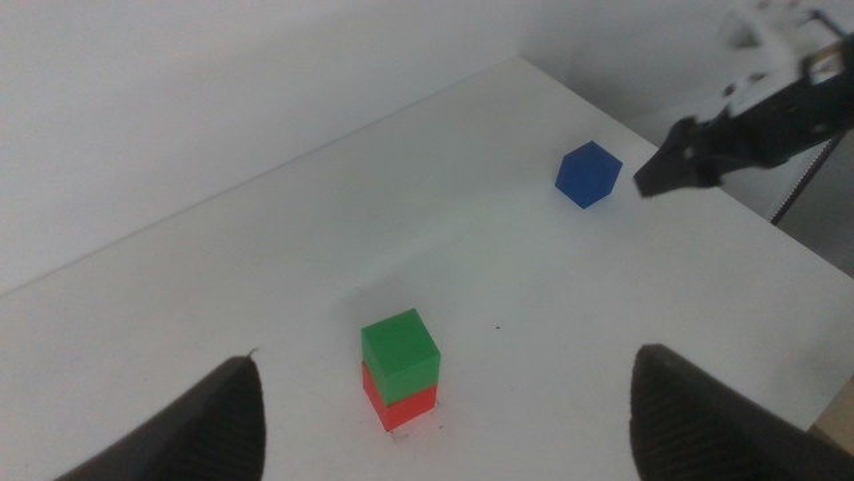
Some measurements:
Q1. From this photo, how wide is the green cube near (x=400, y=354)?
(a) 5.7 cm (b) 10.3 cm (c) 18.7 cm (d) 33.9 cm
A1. (a)

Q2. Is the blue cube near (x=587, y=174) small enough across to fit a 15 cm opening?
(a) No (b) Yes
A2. (b)

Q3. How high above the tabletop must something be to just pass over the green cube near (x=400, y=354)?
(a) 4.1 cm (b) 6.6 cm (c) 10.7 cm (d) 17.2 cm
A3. (c)

